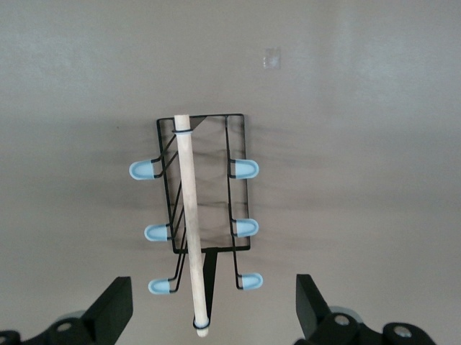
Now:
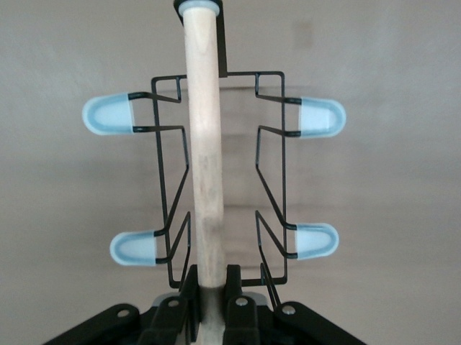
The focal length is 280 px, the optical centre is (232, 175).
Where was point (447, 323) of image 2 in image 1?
[372, 283]
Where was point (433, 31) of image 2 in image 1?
[374, 63]
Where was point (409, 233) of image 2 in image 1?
[349, 216]
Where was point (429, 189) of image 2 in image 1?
[365, 184]
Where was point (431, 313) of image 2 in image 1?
[361, 275]
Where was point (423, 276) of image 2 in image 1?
[358, 248]
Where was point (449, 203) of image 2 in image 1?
[380, 195]
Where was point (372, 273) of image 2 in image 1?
[319, 245]
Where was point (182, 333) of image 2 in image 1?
on the gripper
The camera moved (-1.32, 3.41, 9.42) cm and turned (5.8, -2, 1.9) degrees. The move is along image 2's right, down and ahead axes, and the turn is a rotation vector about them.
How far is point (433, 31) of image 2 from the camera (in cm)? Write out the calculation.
In image 1: (374, 63)
Lens distortion: small
Corrected for the turn = (374, 63) rotated by (-5.8, 2, -1.9) degrees = (378, 88)
Shift in y = 88 - 31 = 57 px
Pixels from centre = 88 - 175 = -87 px
Depth = (focal length × move down - pixels from centre × move ahead) / shift = (280 × 3.41 - (-87) × 9.42) / 57 = (954.8 - (-819.54)) / 57 = 1774.34 / 57 = 31.1 cm
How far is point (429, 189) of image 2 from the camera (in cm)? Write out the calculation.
In image 1: (365, 184)
Lens distortion: small
Corrected for the turn = (365, 184) rotated by (-5.8, 2, -1.9) degrees = (379, 208)
Shift in x = 379 - 429 = -50 px
Pixels from centre = 379 - 232 = 147 px
Depth = (focal length × move right - pixels from centre × move ahead) / shift = (280 × (-1.32) - 147 × 9.42) / (-50) = (-369.6 - 1384.74) / (-50) = -1754.34 / (-50) = 35.1 cm
